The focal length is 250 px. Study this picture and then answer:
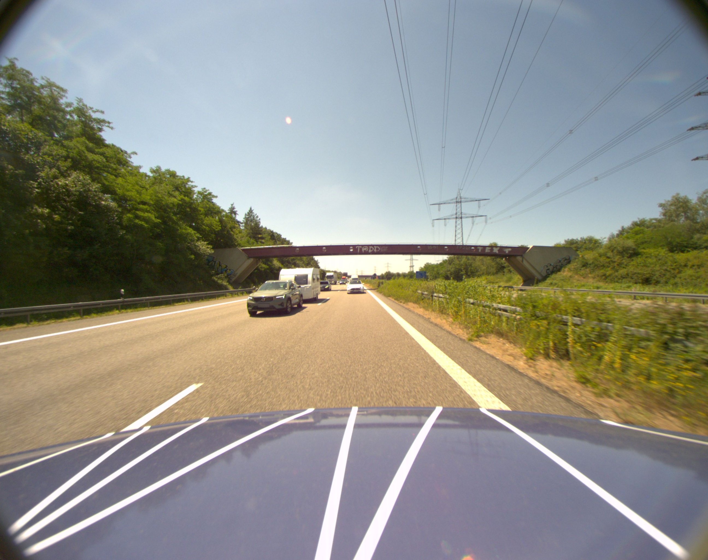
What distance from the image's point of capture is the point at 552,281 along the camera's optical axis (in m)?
33.8

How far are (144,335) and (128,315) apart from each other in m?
7.66

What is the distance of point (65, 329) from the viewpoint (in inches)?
391

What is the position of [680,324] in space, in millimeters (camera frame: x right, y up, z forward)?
(4135, -535, 3166)

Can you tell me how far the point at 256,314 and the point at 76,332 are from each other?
6153 millimetres

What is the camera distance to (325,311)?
13.0 meters

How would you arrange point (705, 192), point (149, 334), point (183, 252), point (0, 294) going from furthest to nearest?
point (705, 192)
point (183, 252)
point (0, 294)
point (149, 334)

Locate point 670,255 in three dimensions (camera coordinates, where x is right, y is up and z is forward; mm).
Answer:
(38158, 3247, 30097)

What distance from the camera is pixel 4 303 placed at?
12529mm

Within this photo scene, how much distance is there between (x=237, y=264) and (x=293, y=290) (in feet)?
92.5

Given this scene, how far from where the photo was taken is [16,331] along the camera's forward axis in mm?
9601

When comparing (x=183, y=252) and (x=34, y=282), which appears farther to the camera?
(x=183, y=252)

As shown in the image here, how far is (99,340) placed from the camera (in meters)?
7.76

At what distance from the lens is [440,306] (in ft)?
33.3

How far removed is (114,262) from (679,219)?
3162 inches

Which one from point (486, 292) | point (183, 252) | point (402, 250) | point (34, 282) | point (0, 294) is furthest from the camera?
point (402, 250)

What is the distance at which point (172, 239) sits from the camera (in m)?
25.9

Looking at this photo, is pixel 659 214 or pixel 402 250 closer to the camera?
pixel 402 250

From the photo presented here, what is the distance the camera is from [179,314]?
44.2 feet

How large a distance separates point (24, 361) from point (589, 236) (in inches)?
3696

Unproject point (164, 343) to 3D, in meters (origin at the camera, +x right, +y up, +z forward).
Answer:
(-5.45, -1.74, 7.07)

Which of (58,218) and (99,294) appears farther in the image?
(99,294)

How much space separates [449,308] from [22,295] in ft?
72.6
